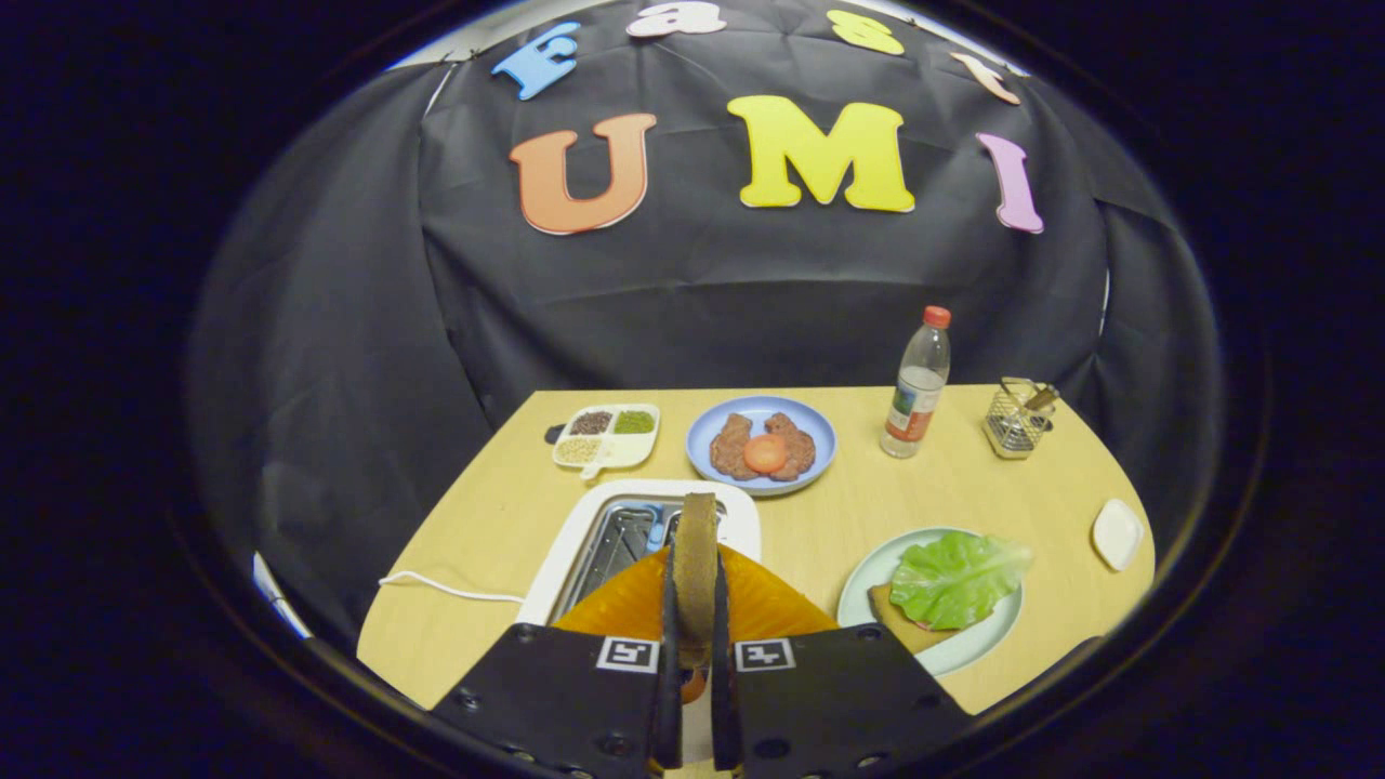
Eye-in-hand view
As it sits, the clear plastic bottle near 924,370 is 23.5 centimetres tall.
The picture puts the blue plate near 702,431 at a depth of 53.8 centimetres.
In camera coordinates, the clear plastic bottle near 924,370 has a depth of 37.6 centimetres.
